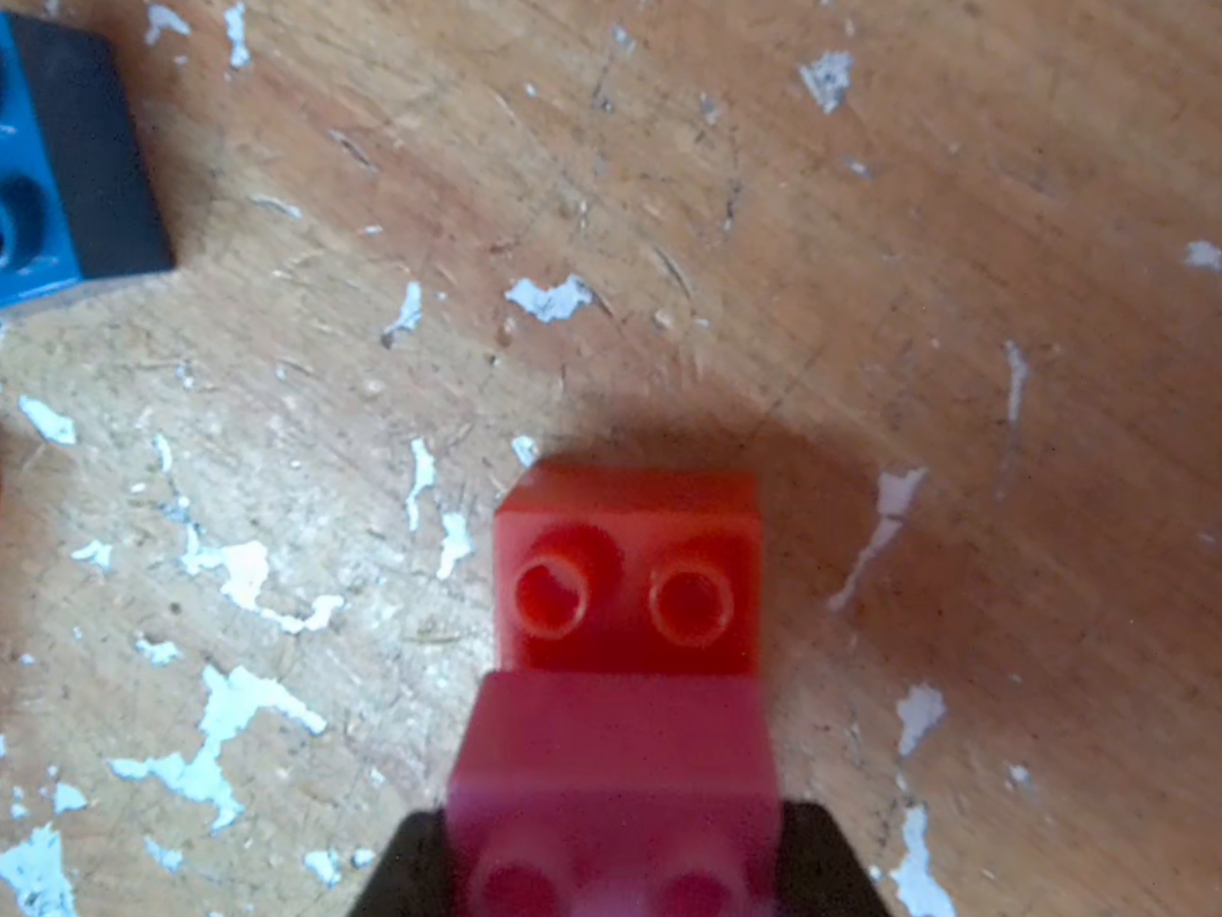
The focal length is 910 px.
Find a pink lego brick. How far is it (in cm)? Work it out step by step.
Position in the image: (611, 802)
Endpoints: (456, 889), (774, 898)
Size in pixels = sqrt((774 - 456)^2 + (898 - 889)^2) = 318 px
True size: about 2.8 cm
Depth = focal length * true size / size in pixels = 910 * 2.8 / 318 = 8.0 cm
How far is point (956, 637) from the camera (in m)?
0.122
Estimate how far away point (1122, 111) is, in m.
0.112
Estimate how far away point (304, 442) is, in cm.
13.1
